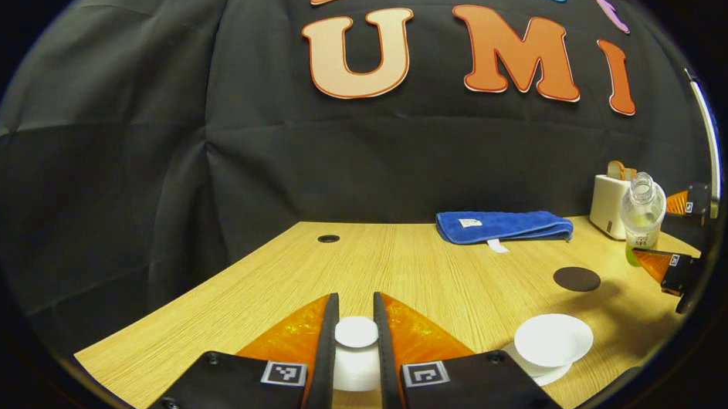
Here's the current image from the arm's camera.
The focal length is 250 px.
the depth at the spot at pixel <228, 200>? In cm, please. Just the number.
67.5
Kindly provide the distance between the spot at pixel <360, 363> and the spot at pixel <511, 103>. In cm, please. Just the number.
69.1
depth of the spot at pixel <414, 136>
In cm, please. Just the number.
62.0
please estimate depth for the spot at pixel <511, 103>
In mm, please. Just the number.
515
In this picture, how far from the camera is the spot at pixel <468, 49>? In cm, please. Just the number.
48.8
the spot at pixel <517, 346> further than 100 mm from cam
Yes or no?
Yes
